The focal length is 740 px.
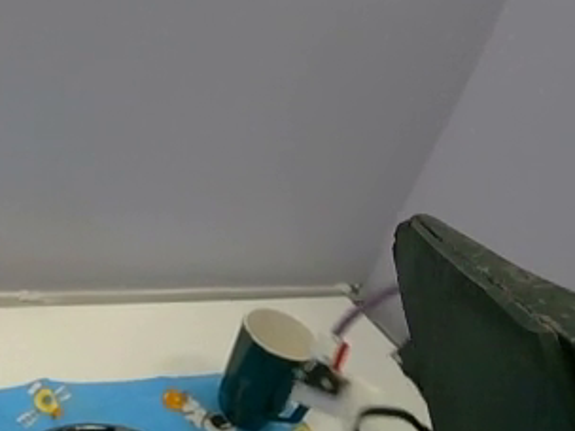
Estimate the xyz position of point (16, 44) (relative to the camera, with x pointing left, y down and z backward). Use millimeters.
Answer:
(261, -164, -681)

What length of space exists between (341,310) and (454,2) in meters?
0.463

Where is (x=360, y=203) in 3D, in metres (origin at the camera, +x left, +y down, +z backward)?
(-0.104, -0.020, -1.097)

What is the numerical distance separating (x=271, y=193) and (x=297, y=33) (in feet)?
0.748

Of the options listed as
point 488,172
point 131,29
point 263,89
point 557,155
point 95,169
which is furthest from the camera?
point 488,172

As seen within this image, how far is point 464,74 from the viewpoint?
105.4 cm

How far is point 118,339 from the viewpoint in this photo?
842mm

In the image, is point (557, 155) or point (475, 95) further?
point (475, 95)

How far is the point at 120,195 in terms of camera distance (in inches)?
33.66

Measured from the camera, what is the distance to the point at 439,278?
12.9 centimetres

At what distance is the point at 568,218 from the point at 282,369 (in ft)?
1.407

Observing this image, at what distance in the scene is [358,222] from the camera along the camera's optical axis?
112.1cm

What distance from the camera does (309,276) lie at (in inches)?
44.44

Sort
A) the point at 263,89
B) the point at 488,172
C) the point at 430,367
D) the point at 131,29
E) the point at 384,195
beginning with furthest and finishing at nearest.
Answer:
the point at 384,195, the point at 488,172, the point at 263,89, the point at 131,29, the point at 430,367

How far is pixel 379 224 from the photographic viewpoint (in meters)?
1.146

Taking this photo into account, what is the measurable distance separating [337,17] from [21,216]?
0.432 meters

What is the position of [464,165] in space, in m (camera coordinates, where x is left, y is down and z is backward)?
(-0.248, -0.073, -1.069)

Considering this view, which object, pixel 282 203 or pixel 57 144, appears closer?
pixel 57 144

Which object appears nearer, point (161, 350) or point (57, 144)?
point (57, 144)

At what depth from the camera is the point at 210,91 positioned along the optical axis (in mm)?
837

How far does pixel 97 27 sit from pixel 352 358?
547mm

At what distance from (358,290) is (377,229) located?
0.362 feet

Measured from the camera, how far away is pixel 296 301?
1081 mm
